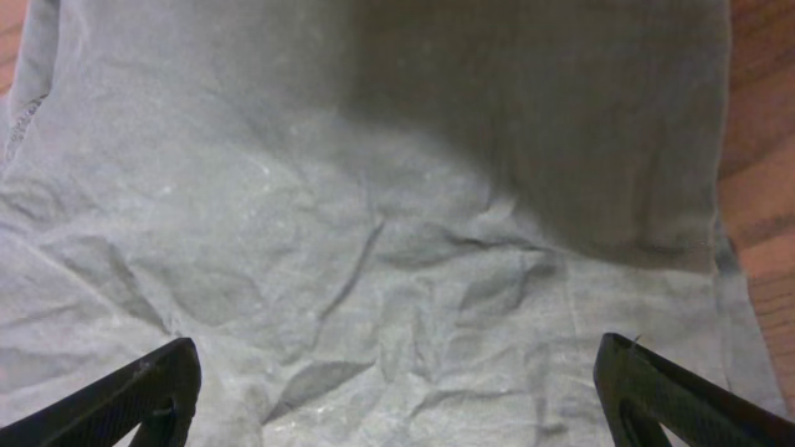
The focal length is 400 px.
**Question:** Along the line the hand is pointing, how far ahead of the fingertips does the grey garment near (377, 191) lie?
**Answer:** Estimated 0.084 m.

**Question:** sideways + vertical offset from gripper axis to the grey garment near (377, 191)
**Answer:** Go 0.007 m to the left and 0.014 m up.

